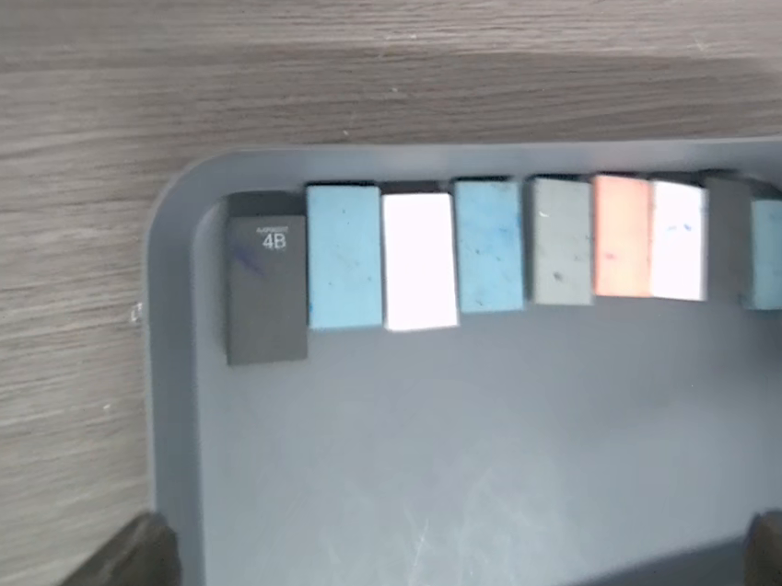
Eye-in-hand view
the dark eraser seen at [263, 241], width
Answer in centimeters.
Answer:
2.5
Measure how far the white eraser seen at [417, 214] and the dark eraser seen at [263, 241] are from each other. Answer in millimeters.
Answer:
52
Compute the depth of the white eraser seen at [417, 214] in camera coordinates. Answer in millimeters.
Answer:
214
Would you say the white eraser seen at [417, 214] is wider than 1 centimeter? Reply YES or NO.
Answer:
YES
